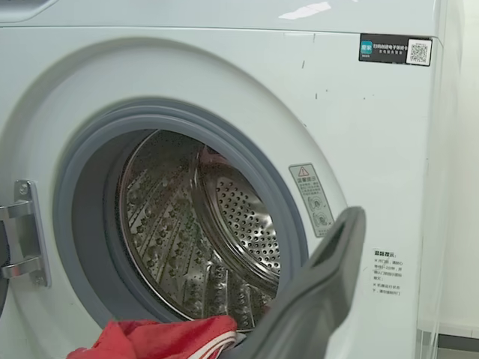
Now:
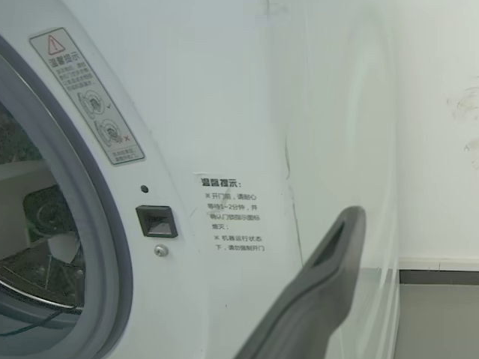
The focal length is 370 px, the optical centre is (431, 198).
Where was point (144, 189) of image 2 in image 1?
hidden
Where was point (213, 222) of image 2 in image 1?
[374, 275]
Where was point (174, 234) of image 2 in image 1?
hidden
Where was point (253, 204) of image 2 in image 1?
[400, 267]
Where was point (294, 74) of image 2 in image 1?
[429, 198]
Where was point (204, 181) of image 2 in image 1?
[376, 252]
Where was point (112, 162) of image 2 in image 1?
[317, 235]
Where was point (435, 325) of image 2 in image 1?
out of view
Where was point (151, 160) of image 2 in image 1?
hidden
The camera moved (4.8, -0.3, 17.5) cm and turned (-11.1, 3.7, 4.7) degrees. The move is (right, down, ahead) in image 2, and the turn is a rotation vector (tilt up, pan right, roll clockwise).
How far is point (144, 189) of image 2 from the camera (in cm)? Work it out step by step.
Match in image 1: hidden, so can't triangulate
Depth by eye ≈ 23.3 cm
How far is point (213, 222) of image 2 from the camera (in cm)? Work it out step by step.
Match in image 1: (374, 275)
Lens distortion: small
With the camera's turn undone = (374, 275) rotated by (11.1, -3.7, -4.7) degrees = (354, 208)
Disparity in x = 354 - 213 = 141 px
Pixels from centre = 354 - 431 = -77 px
Depth = (focal length · move right - pixels from centre · move ahead) / disparity = (370 · 4.8 - (-77) · 17.5) / 141 = (1776 - (-1347.5)) / 141 = 3123.5 / 141 = 22.2 cm
